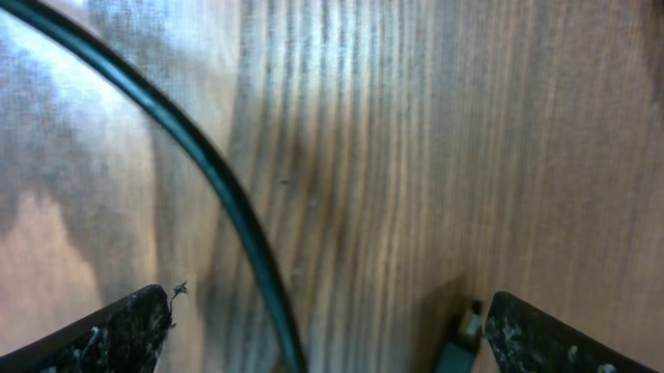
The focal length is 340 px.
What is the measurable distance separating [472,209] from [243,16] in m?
0.09

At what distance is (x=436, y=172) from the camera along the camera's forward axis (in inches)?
4.26

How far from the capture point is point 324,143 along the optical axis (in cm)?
10.4

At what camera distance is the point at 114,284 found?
10.8cm

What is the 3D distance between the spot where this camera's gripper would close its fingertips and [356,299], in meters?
0.02

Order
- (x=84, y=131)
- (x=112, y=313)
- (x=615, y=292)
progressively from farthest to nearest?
(x=615, y=292)
(x=84, y=131)
(x=112, y=313)

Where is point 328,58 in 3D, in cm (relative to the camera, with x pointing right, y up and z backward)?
(-0.1, 3.8, -9.9)

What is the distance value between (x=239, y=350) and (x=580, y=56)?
0.15 metres

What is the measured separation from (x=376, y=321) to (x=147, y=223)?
8.2cm

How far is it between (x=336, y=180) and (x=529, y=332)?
0.06 meters

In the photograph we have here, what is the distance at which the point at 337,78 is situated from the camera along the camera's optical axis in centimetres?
10.0

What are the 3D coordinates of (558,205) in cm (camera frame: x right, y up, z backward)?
(7.7, -0.6, -11.3)

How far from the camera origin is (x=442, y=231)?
0.11 metres

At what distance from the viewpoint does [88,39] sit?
0.09m

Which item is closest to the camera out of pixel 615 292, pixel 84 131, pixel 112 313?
pixel 112 313

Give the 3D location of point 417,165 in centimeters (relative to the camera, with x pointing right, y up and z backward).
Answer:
(2.7, 0.7, -10.7)

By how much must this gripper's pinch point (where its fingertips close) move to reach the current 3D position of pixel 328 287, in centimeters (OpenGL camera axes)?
(-0.1, 0.0, -1.8)

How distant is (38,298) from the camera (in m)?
0.11

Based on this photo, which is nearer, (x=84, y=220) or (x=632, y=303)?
(x=84, y=220)

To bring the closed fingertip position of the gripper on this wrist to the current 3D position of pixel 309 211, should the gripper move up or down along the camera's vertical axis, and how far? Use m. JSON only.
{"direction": "up", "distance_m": 0.026}

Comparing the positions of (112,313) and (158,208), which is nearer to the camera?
(112,313)

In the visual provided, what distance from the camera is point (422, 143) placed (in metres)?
0.11

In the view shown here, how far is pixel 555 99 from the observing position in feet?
0.35

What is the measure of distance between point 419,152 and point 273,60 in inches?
2.07

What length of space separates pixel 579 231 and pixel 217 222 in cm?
12.3

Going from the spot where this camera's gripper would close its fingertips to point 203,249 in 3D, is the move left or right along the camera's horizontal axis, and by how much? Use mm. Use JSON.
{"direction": "left", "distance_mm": 40}

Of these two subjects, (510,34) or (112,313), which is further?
(510,34)
